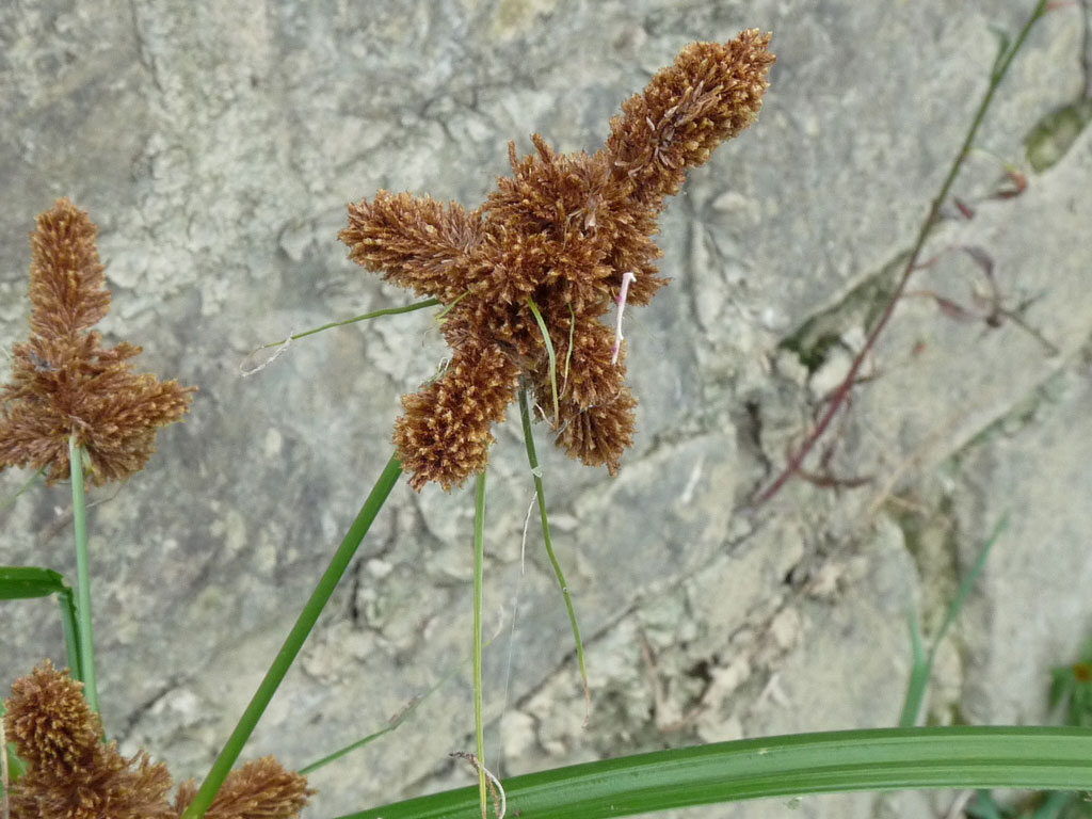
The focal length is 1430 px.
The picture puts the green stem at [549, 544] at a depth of 0.19m.
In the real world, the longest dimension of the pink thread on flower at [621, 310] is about 0.01m.
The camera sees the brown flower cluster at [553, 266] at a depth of 0.18m.
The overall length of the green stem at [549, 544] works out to 0.05m.
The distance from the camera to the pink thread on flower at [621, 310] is 0.18m.
